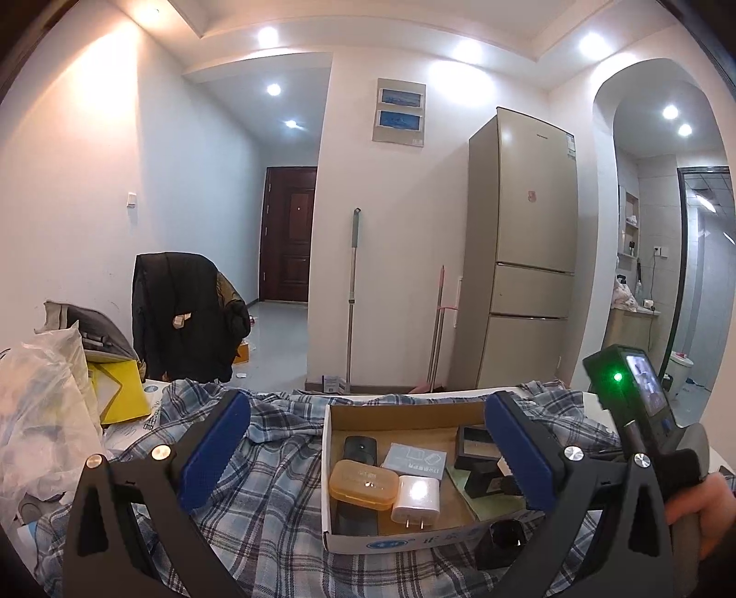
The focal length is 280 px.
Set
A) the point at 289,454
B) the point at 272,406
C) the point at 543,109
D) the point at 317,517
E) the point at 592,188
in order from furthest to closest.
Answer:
the point at 543,109
the point at 592,188
the point at 272,406
the point at 289,454
the point at 317,517

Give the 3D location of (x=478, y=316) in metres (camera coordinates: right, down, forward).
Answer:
(0.591, 0.030, 1.429)

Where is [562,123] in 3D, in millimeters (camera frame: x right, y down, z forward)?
(1467, -1411, 1385)

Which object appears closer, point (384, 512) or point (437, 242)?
point (384, 512)

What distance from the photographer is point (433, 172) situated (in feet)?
5.22

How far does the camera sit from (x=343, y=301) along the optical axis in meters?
1.73

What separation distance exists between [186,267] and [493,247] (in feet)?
4.98

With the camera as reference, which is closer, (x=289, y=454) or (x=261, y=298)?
(x=289, y=454)

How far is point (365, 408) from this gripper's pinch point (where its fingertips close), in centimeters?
22.0

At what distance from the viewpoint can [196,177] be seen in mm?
2083

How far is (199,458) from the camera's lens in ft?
0.21

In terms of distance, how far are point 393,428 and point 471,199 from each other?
5.160 ft

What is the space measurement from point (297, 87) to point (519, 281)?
2463 millimetres

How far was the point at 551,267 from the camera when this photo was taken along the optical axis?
1231 millimetres

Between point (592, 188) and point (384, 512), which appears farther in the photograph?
point (592, 188)

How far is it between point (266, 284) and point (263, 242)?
67.2 centimetres

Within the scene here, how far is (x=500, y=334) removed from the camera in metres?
1.31

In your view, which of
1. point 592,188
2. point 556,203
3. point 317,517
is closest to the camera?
point 317,517

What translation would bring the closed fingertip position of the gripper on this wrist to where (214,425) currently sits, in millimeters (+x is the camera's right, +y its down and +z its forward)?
(-51, 3, -52)

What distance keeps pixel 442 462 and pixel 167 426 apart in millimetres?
318

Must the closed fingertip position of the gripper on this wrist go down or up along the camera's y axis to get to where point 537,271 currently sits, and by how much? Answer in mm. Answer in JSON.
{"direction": "up", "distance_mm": 234}

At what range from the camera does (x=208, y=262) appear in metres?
1.26

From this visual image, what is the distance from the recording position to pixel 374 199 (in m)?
1.62

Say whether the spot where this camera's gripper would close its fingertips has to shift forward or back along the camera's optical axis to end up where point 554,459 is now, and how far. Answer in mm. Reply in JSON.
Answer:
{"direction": "back", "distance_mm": 71}

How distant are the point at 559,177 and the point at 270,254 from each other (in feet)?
13.16

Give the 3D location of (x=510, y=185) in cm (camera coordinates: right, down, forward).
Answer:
(68.8, -60.3, 114.5)

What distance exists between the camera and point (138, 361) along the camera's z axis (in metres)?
0.36
